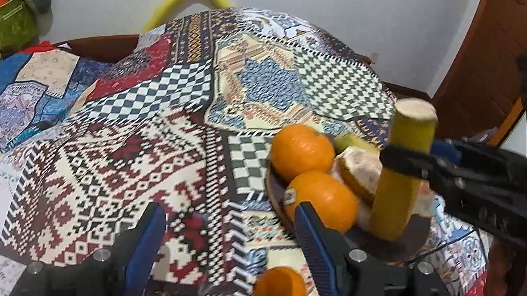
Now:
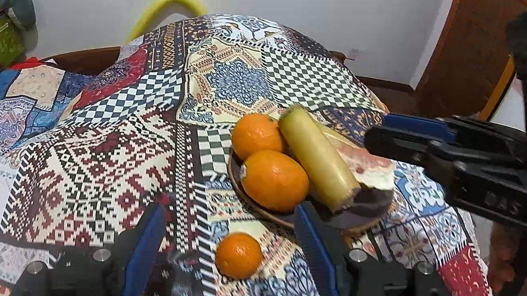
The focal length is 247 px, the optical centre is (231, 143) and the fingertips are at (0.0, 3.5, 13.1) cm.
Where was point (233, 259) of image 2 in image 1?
[273, 293]
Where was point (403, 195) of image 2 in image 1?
[436, 220]
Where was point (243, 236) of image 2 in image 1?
[284, 268]
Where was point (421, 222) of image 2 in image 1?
[450, 249]
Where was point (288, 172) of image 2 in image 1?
[337, 196]
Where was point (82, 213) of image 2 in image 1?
[98, 235]
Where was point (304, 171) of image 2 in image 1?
[353, 196]
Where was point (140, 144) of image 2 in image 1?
[166, 153]
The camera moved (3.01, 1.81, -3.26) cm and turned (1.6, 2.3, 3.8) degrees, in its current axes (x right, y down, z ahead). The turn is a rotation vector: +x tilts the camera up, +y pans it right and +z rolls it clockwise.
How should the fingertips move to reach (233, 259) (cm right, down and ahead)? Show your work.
In image 1: (273, 293)
Lens distortion: too large to triangulate
Depth ≈ 16.7 cm
Right of the camera ≈ 0.2 cm
Down from the camera ≈ 8.5 cm
Offset = (right, down, depth) - fingertips = (0.2, 8.5, 16.7) - (0.0, 3.5, 13.1) = (0.2, 5.0, 3.6) cm
Between the fingers? no
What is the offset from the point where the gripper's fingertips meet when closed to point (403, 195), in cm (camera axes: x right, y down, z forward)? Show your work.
In image 1: (436, 220)
Lens distortion: too large to triangulate
Depth ≈ 26.0 cm
Right of the camera ≈ 22.5 cm
Down from the camera ≈ 6.8 cm
Offset = (right, down, depth) - fingertips = (22.5, 6.8, 26.0) - (0.0, 3.5, 13.1) = (22.5, 3.3, 12.9) cm
Between the fingers? no
